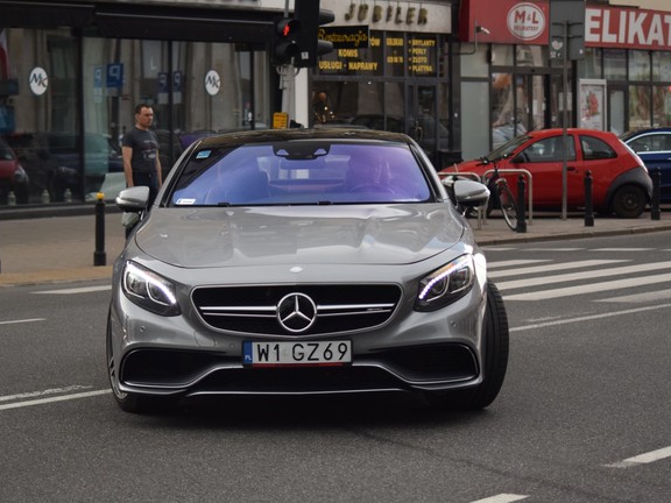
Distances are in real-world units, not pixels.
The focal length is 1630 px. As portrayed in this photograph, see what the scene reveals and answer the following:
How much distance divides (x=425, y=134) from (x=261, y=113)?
6.40 metres

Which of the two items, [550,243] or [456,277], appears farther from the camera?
[550,243]

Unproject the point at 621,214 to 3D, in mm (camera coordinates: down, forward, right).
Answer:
(-601, 26769, 4685)

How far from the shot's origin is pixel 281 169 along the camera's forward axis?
938 cm

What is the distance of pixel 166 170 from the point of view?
29170mm

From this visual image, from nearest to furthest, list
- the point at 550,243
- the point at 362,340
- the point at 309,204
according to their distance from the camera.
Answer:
1. the point at 362,340
2. the point at 309,204
3. the point at 550,243

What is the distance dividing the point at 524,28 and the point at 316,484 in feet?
113

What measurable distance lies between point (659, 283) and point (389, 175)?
703 centimetres

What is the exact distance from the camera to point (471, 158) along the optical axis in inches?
1520

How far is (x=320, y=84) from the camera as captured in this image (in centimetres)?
3437

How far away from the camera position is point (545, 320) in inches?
495

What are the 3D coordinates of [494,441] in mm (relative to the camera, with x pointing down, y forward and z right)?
(875, 7504, 730)

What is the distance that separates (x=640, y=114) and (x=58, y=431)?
39.3 m

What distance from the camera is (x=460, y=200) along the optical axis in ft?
30.9

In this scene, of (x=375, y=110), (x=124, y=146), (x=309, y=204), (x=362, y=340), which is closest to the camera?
(x=362, y=340)

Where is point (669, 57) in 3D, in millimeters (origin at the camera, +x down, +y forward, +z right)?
(-5579, 47007, 9600)

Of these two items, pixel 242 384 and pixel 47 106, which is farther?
pixel 47 106

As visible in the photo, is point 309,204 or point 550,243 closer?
point 309,204

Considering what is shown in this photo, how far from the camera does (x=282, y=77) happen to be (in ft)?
71.6

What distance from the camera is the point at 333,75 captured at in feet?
113

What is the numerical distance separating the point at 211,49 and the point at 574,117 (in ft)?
47.5

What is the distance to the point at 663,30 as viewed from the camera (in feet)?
150

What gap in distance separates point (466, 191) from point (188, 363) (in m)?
2.39
